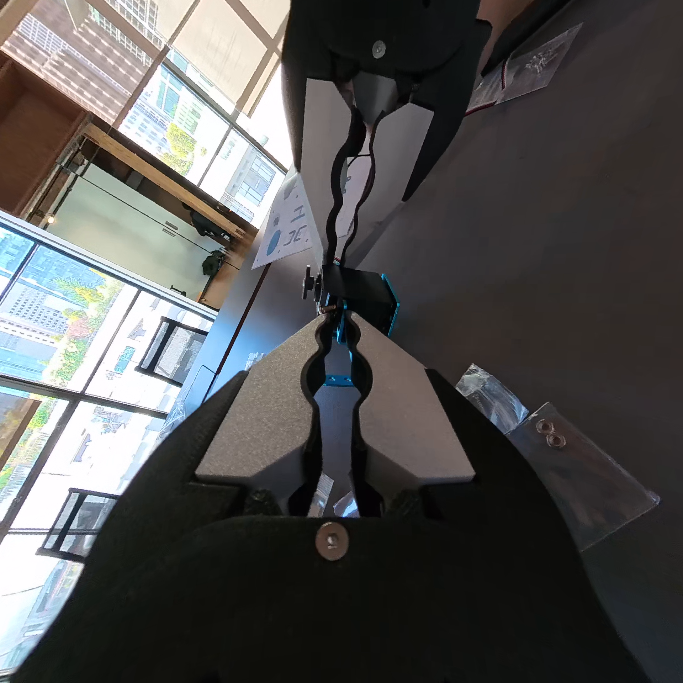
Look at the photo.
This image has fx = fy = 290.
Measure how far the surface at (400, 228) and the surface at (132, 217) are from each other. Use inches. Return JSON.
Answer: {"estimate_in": 164.1}
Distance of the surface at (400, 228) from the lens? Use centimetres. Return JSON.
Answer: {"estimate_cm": 23.6}
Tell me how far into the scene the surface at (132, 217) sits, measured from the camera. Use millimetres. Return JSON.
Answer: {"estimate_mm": 3319}
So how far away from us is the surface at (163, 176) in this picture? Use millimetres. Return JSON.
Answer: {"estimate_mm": 2878}
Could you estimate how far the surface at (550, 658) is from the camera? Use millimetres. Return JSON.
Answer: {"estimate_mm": 38}
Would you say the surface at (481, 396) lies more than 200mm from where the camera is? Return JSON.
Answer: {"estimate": false}
